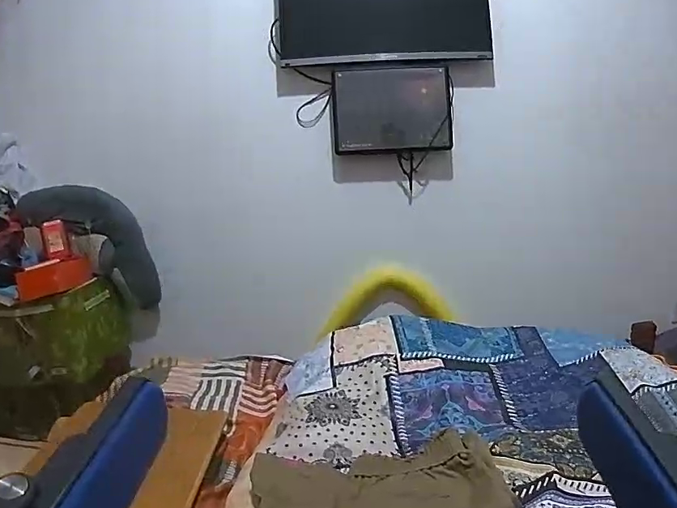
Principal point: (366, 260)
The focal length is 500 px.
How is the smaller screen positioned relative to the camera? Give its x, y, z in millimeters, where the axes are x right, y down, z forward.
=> (60, -436, 1604)
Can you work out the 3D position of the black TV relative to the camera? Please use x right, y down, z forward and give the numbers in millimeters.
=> (34, -806, 1553)
